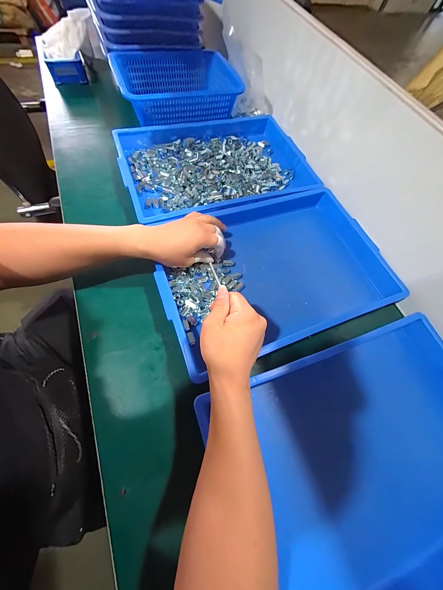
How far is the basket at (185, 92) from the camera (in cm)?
56.9
